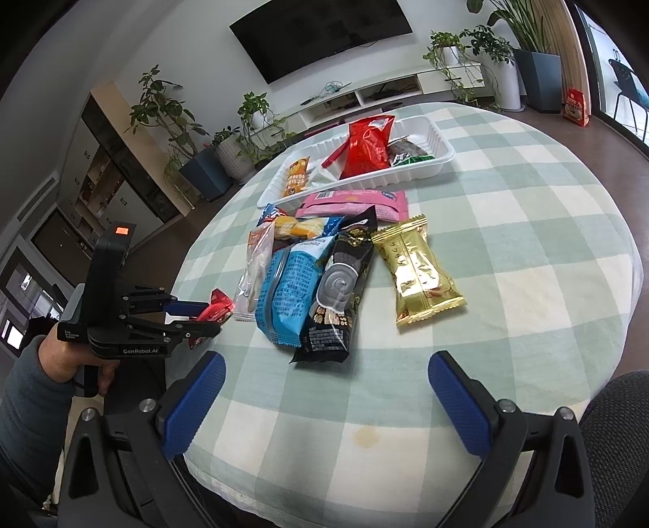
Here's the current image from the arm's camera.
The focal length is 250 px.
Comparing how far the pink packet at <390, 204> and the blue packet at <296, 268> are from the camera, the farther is the pink packet.
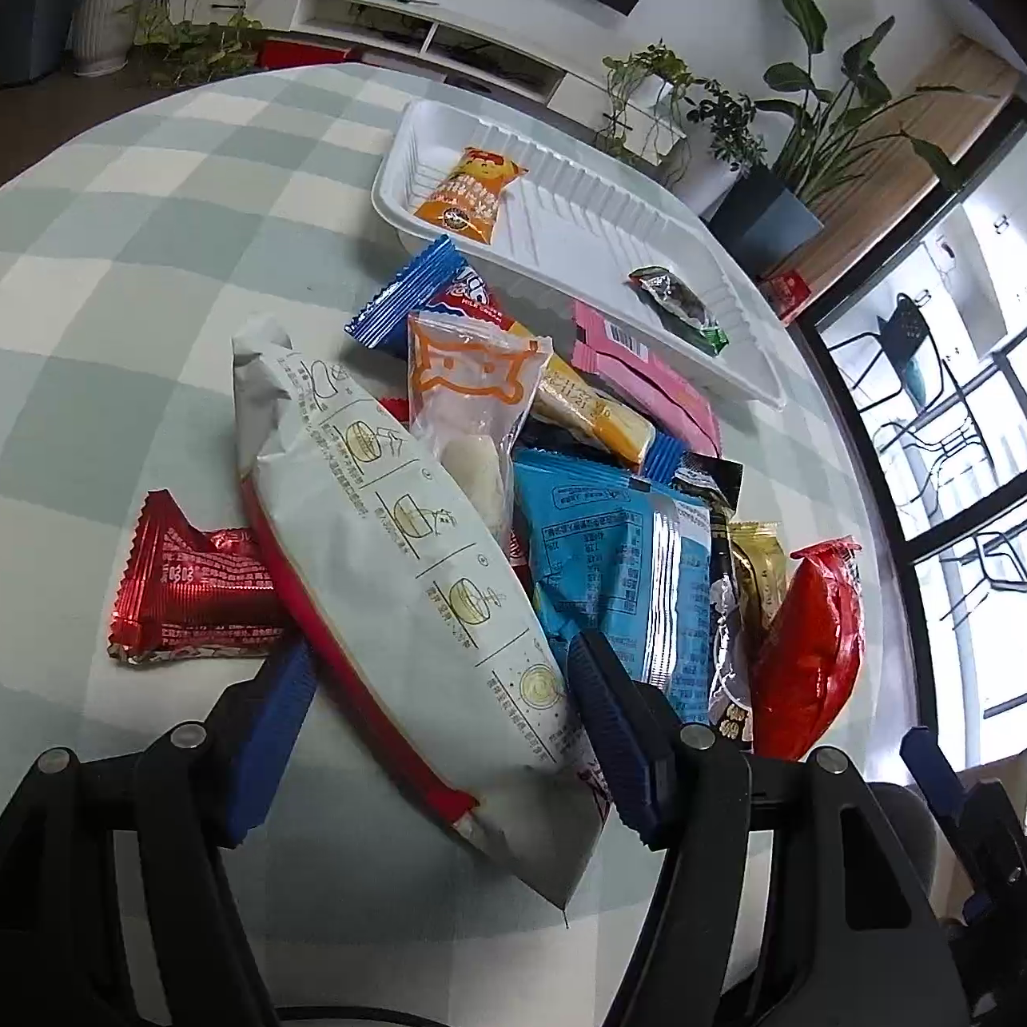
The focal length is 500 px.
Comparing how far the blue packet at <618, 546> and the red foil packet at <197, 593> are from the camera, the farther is the blue packet.
